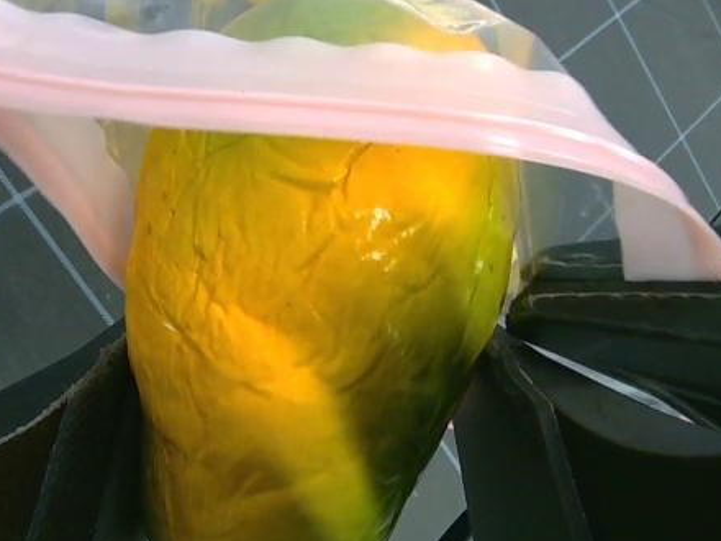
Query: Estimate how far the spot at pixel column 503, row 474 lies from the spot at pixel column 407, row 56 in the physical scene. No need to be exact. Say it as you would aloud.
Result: three inches
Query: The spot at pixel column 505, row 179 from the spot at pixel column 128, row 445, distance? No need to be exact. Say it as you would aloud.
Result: three inches
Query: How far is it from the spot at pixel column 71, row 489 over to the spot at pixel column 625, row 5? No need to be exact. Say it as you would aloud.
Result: twenty-one inches
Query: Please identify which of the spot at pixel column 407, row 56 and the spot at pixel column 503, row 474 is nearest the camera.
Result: the spot at pixel column 407, row 56
